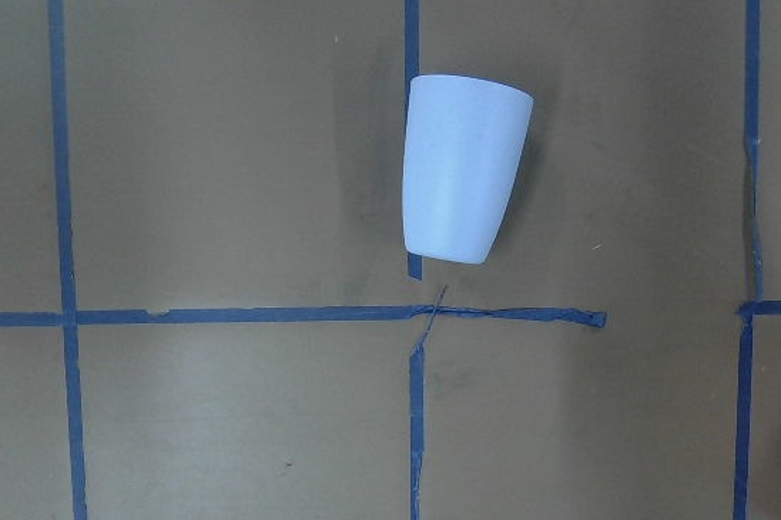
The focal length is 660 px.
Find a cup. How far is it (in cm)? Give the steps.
Pixel: (468, 123)
Edge pixels: (448, 260), (474, 78)
Apparent size = sqrt((474 - 448)^2 + (260 - 78)^2) = 184 px
Real size: about 10.8 cm
Depth = focal length * real size / apparent size = 660 * 10.8 / 184 = 38.7 cm
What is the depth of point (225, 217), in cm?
46.2
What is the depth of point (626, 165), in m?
0.47
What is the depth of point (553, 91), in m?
0.46
